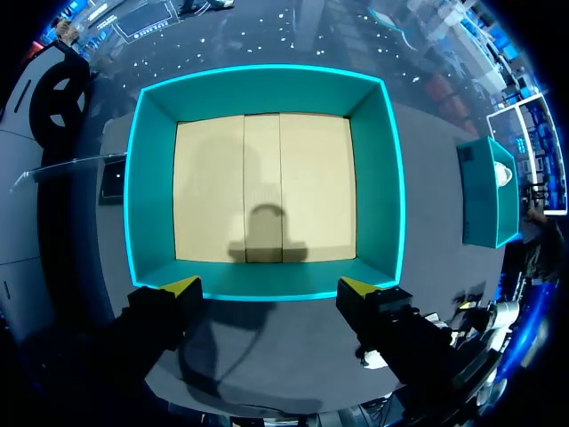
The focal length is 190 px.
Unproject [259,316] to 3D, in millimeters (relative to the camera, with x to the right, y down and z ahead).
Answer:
(-39, 209, 340)

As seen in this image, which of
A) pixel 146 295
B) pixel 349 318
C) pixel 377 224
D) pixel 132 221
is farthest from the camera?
pixel 377 224

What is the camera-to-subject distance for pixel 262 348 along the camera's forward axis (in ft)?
1.121

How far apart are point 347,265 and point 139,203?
0.348 metres

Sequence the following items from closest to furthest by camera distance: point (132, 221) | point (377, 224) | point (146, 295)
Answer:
point (146, 295)
point (132, 221)
point (377, 224)

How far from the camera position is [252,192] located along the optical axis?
331mm

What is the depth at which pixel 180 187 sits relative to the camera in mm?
326

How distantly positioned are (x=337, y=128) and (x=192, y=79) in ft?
0.902

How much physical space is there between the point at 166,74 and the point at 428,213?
2.407 feet

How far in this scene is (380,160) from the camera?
246 millimetres

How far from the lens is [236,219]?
332 mm

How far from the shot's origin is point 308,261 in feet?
1.107

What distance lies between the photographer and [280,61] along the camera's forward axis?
12.84 inches

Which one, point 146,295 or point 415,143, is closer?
point 146,295

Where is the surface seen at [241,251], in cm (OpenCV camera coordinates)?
(-6.7, 7.0, 33.3)

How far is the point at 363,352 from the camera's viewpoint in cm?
35.1

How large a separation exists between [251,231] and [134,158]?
0.231m

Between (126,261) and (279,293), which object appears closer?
(279,293)

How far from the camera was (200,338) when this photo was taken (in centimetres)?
33.7

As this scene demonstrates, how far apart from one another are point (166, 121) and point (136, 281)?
0.913ft

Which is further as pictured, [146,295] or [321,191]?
[321,191]

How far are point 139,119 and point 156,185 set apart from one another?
0.116 meters

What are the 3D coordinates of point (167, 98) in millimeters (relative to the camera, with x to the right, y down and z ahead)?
(-180, -186, 225)
